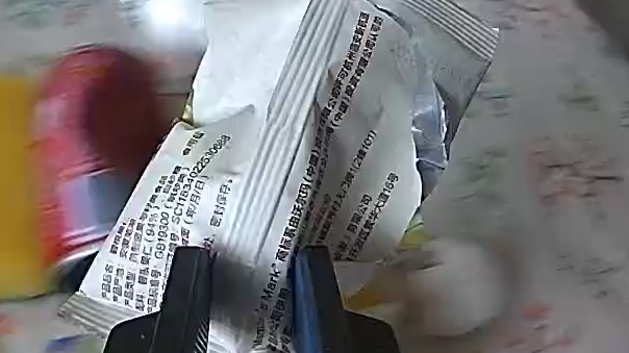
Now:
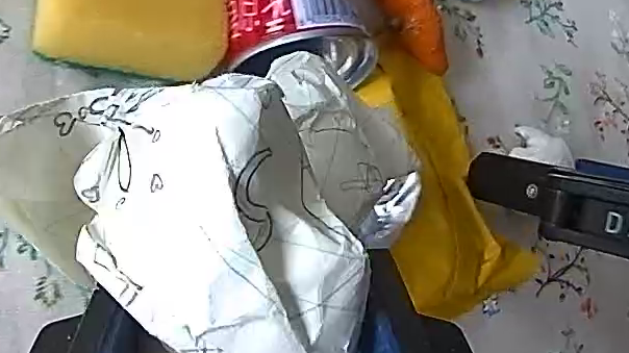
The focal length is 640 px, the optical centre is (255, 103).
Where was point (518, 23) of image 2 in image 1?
hidden
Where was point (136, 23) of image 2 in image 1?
out of view
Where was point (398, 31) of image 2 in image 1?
hidden
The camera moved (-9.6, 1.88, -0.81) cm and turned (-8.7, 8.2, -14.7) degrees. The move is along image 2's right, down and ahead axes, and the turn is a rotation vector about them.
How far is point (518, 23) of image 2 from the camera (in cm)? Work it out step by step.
Match in image 1: hidden, so can't triangulate
Depth by eye ≈ 31.0 cm
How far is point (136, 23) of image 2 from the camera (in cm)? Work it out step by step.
Match in image 1: out of view, so can't triangulate
Depth by eye ≈ 18.7 cm
